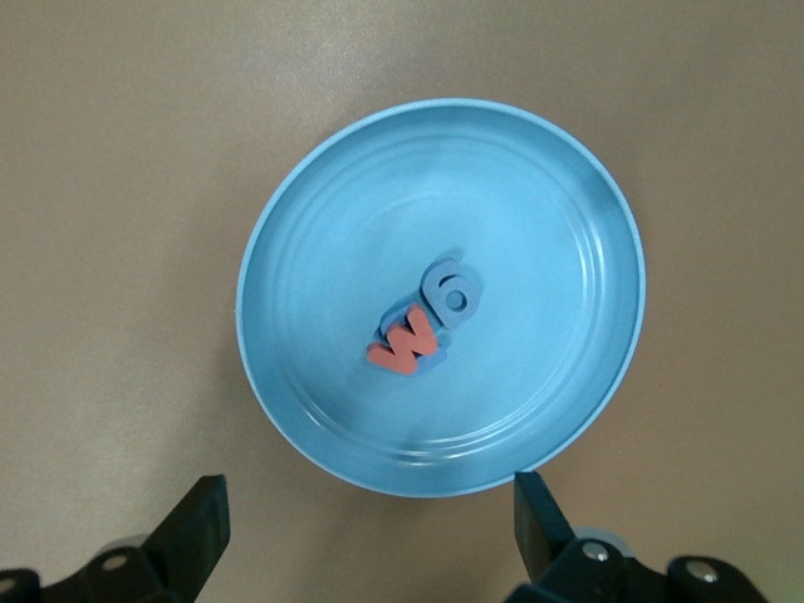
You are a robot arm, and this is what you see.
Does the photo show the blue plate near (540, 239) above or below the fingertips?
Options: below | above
above

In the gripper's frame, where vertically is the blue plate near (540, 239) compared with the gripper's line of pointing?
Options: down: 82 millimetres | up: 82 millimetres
up: 82 millimetres

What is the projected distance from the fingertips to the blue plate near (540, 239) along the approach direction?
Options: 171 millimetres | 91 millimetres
91 millimetres

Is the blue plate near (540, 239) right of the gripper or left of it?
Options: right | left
right

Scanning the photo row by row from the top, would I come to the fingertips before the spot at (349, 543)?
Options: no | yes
yes

